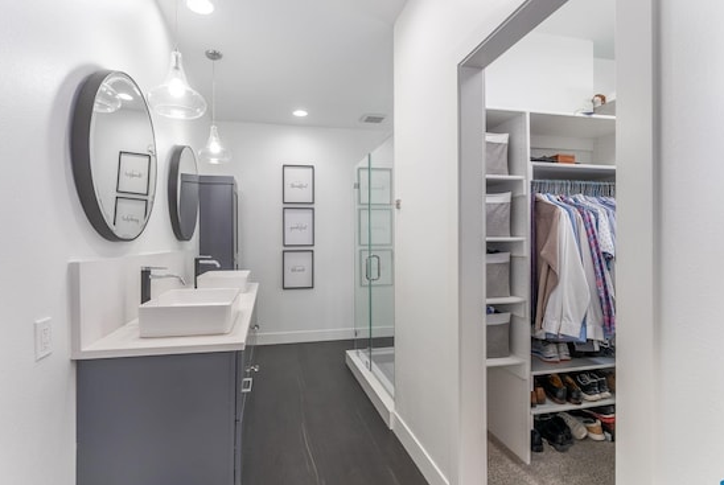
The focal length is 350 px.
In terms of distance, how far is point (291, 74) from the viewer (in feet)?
10.00

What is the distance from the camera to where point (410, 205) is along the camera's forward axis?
2167mm

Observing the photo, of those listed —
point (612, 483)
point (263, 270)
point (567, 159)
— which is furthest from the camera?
point (263, 270)

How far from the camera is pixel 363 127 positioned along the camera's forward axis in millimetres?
4527

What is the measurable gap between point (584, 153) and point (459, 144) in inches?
63.7

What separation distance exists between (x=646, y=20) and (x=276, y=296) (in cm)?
399

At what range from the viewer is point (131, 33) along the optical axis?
1778 mm

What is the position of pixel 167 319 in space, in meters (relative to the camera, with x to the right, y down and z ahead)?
(-0.82, 0.32, 1.41)

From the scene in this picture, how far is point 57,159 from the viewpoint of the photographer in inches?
44.7

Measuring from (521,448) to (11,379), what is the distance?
7.71 feet

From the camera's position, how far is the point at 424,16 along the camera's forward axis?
6.45 feet

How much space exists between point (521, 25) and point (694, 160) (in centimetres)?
82

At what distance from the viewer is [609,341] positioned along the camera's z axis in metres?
2.23

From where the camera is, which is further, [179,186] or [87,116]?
[179,186]

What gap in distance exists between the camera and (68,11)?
120cm

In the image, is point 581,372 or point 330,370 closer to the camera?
point 581,372

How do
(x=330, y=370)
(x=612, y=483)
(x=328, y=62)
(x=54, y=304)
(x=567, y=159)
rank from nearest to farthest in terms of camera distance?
(x=54, y=304) < (x=612, y=483) < (x=567, y=159) < (x=328, y=62) < (x=330, y=370)

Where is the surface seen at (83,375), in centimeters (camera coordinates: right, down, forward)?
(-105, 50, 124)

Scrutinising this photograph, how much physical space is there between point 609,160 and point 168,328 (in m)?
2.98

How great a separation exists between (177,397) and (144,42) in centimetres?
194

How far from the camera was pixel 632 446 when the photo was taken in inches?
34.3

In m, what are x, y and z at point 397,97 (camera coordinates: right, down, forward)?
(0.22, -0.97, 2.39)

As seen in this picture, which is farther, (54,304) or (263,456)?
(263,456)
